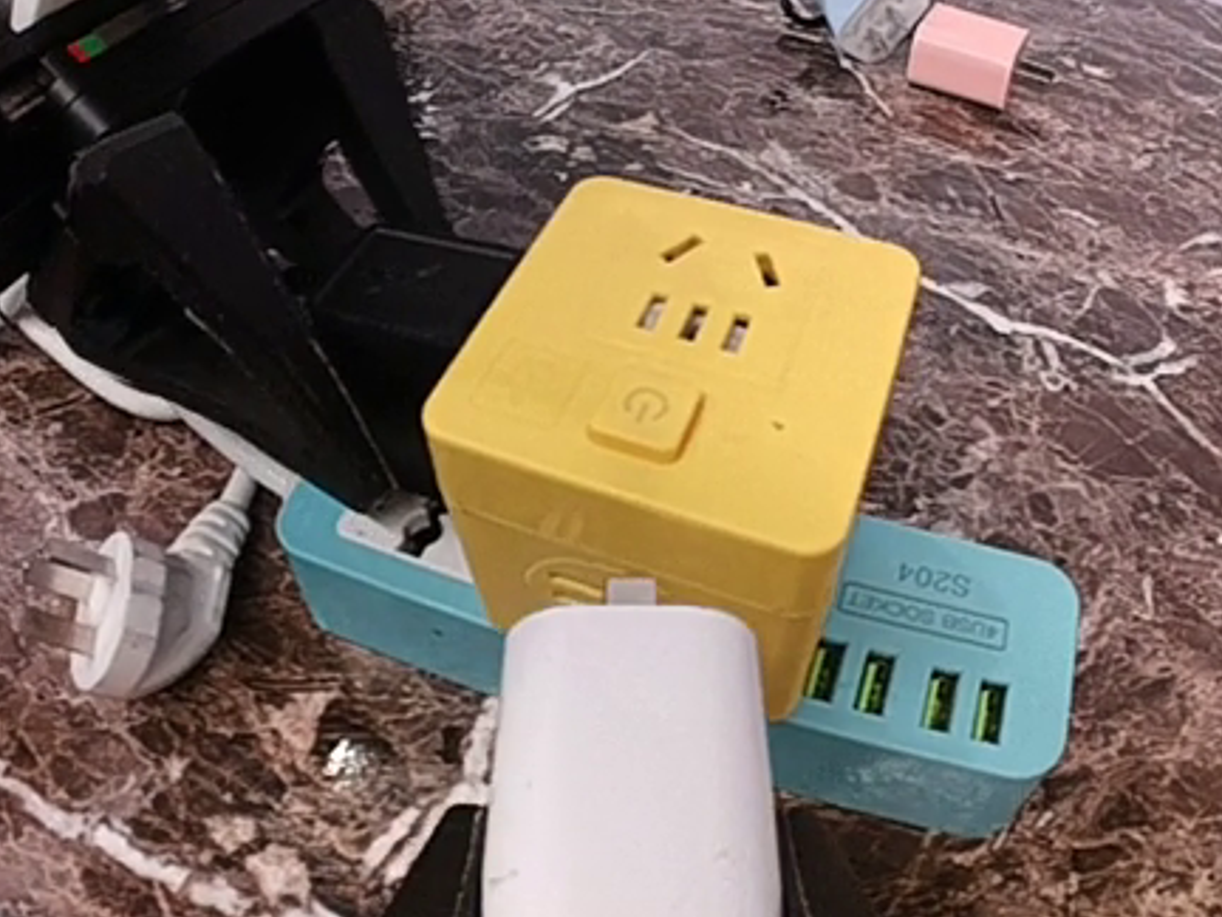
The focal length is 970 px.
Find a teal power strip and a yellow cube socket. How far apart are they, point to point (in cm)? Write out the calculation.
Teal power strip: at (929, 723), depth: about 15.9 cm
Yellow cube socket: at (660, 411), depth: about 12.7 cm
Offset across the image: about 7.6 cm
Depth offset = 15.9 - 12.7 = 3.2 cm
Total distance = sqrt(offset across the image^2 + depth offset^2) = sqrt(7.6^2 + 3.2^2) = 8.2 cm
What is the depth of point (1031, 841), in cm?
16.5
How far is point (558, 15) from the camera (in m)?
0.43
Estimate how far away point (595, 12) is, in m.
0.43
